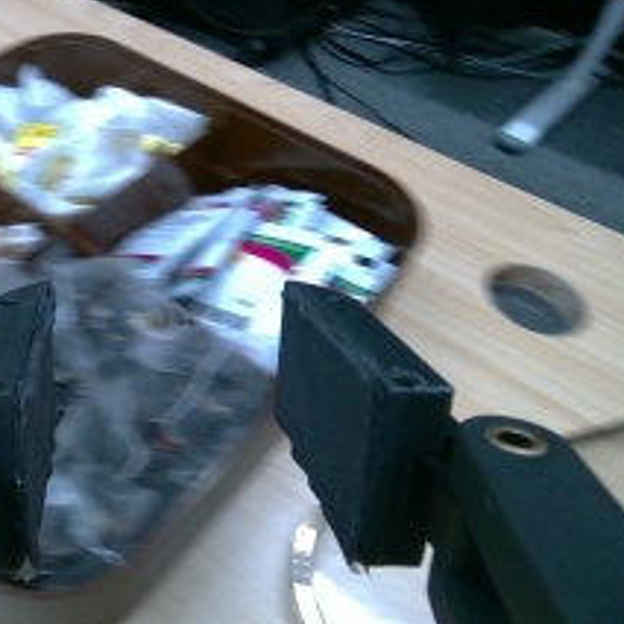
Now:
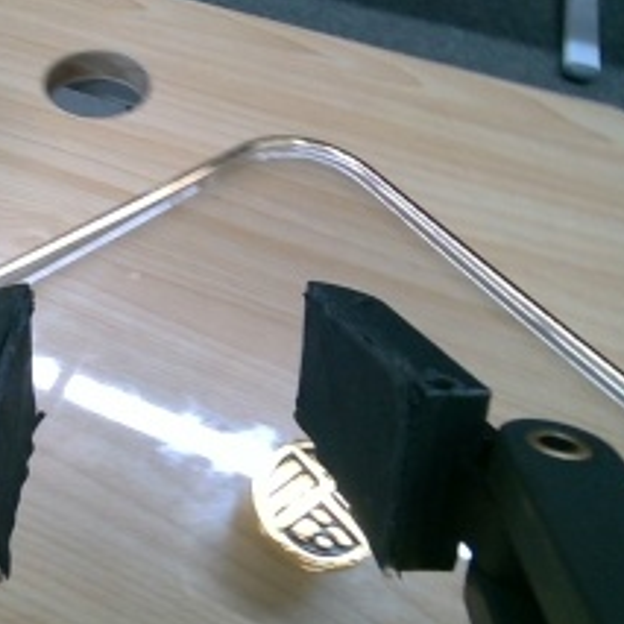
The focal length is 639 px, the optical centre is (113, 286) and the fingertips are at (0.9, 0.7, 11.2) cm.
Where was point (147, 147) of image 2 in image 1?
[596, 377]
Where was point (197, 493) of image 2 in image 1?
out of view
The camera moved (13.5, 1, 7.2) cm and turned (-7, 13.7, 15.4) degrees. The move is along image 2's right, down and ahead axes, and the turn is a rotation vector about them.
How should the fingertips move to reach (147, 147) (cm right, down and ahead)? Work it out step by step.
Match in image 1: (596, 377)
Lens distortion: small
Without the rotation = (596, 377) rotated by (7, -13.7, -15.4) degrees = (387, 197)
Disparity in x = 387 - 147 = 240 px
Pixels from centre = 387 - 113 = 274 px
Depth = (focal length · move right - pixels from centre · move ahead) / disparity = (639 · 13.5 - 274 · 7.2) / 240 = (8626.5 - 1972.8) / 240 = 6653.7 / 240 = 27.7 cm
Right of the camera = (x - centre x) · depth / focal length = (147 - 113) · 27.7 / 639 = 1.5 cm
Down from the camera = (y - centre y) · depth / focal length = (147 - 286) · 27.7 / 639 = -6.0 cm
Offset = (right, down, depth) - fingertips = (1.5, -6.0, 27.7) - (0.9, 0.7, 11.2) = (0.6, -6.7, 16.5) cm
Between the fingers? no
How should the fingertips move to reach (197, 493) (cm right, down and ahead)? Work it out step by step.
Match in image 1: out of view, so can't triangulate
Estimated depth ≈ 19.3 cm
Right of the camera = (x - centre x) · depth / focal length = (197 - 113) · 19.3 / 639 = 2.5 cm
Down from the camera = (y - centre y) · depth / focal length = (493 - 286) · 19.3 / 639 = 6.3 cm
Offset = (right, down, depth) - fingertips = (2.5, 6.3, 19.3) - (0.9, 0.7, 11.2) = (1.6, 5.6, 8.1) cm
Between the fingers? no
